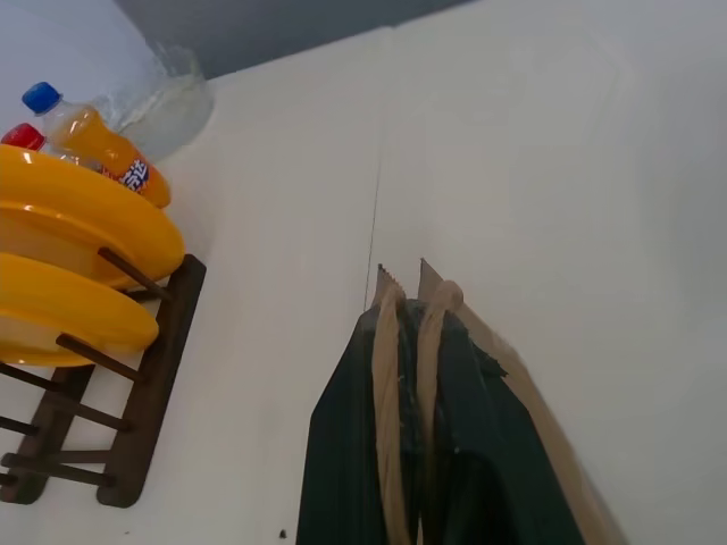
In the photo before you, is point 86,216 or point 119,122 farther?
point 119,122

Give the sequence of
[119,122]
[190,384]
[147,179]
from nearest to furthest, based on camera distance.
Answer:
[190,384] < [147,179] < [119,122]

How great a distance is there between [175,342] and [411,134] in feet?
0.916

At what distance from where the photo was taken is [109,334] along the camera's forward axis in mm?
297

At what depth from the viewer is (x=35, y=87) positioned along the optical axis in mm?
385

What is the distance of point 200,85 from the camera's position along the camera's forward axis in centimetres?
57.1

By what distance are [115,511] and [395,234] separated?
11.29 inches

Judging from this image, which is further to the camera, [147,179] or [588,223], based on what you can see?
[147,179]

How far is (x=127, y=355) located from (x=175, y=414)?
69 millimetres

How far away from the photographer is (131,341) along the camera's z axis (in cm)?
31.9

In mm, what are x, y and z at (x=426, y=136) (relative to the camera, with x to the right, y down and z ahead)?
(58, -127, 413)

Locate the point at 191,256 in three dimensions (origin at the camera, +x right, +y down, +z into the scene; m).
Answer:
(-0.156, -0.017, 0.405)

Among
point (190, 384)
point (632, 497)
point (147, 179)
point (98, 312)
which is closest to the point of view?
point (632, 497)

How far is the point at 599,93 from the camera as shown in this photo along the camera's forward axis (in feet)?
1.224

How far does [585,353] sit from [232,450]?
236mm

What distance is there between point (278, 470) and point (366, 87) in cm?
39.4

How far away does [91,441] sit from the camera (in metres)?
0.351

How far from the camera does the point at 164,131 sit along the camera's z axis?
539mm

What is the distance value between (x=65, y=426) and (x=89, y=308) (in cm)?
16.1

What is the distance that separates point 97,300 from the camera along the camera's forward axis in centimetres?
27.1

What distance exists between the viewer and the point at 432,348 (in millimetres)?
71

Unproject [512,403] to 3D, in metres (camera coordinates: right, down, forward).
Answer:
(0.021, 0.019, 0.064)
